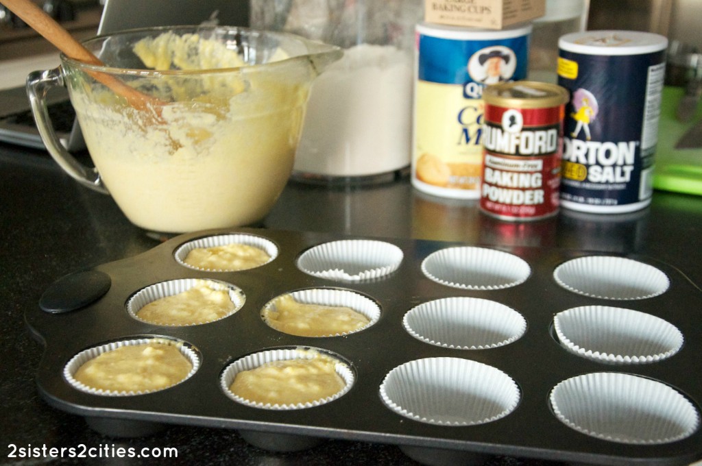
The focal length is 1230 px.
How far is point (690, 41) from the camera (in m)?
0.95
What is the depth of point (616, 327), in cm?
74.2
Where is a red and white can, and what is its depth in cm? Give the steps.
Pixel: (522, 149)
Edges: (517, 220), (526, 82)
Apparent size = √((526 - 517)² + (220 - 82)²) = 138 px
Actual size ≈ 9.6 cm
Depth = focal length × actual size / apparent size = 1230 × 9.6 / 138 = 85.6 cm
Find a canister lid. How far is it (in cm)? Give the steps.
Pixel: (471, 31)
Edges: (416, 30), (530, 33)
Apparent size = √((530 - 416)² + (33 - 30)²) = 114 px
Actual size ≈ 8.1 cm
Depth = focal length × actual size / apparent size = 1230 × 8.1 / 114 = 87.4 cm
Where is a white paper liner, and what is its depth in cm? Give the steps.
Pixel: (450, 392)
Edges: (380, 388), (519, 395)
Apparent size = √((519 - 380)² + (395 - 388)²) = 139 px
Actual size ≈ 7.8 cm
Depth = focal length × actual size / apparent size = 1230 × 7.8 / 139 = 69.0 cm
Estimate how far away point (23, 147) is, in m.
1.05
